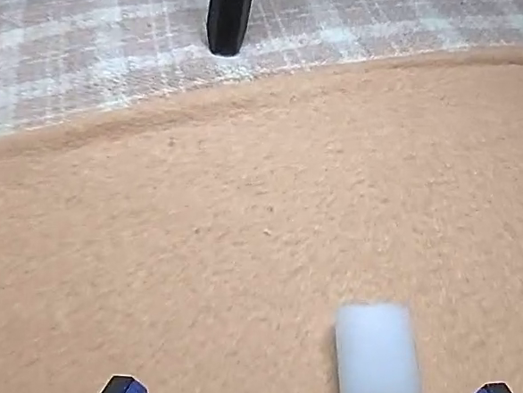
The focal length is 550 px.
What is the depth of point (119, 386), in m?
0.11
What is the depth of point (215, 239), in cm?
17.1
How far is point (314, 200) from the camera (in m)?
0.18
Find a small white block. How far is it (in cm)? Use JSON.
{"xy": [377, 369], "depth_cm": 14.1}
